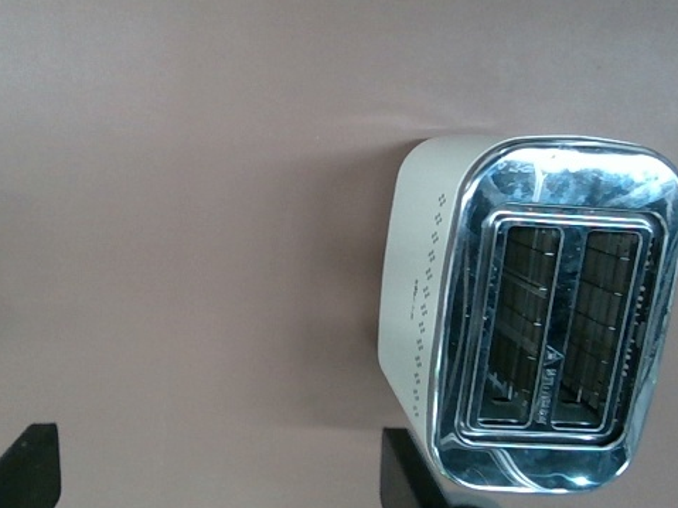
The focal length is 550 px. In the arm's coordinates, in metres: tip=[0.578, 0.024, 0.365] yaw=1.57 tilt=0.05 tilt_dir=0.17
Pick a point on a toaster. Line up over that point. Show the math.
Toaster: pixel (535, 245)
Going straight down, the gripper lands at: (242, 238)
Offset right in the picture: about 0.197 m
Offset up in the picture: about 0.020 m
Picture right, in the arm's axes = (cos(yaw), sin(yaw)) = (cos(1.57), sin(1.57)) = (0.001, 1.000)
Picture up, in the arm's axes = (-sin(yaw), cos(yaw)) = (-1.000, 0.001)
Move = offset right * picture right + offset up * picture up = 0.197 * (0.001, 1.000) + 0.020 * (-1.000, 0.001) = (-0.020, 0.197) m
New position = tip + move = (0.578, 0.024) + (-0.020, 0.197) = (0.558, 0.221) m
Distance to move = sqrt((-0.020)^2 + 0.197^2) = 0.198 m
Lined up already (within 0.02 m)? 0.198 >= 0.02, so no
